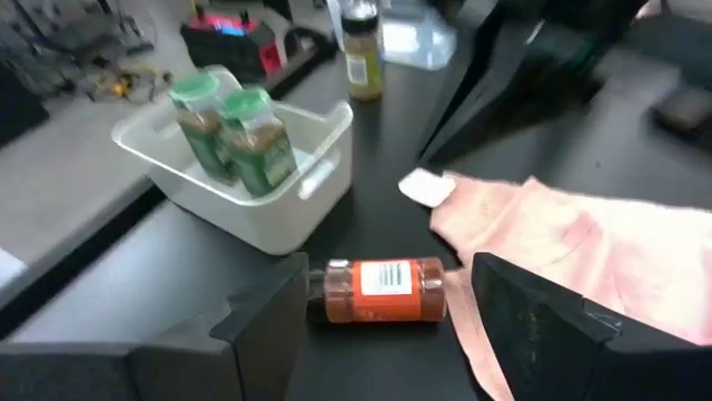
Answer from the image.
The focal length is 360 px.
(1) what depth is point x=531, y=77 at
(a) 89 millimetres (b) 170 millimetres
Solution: (b)
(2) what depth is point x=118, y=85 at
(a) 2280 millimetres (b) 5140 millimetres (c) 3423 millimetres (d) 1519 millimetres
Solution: (a)
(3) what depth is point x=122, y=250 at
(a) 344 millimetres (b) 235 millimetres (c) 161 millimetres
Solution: (a)
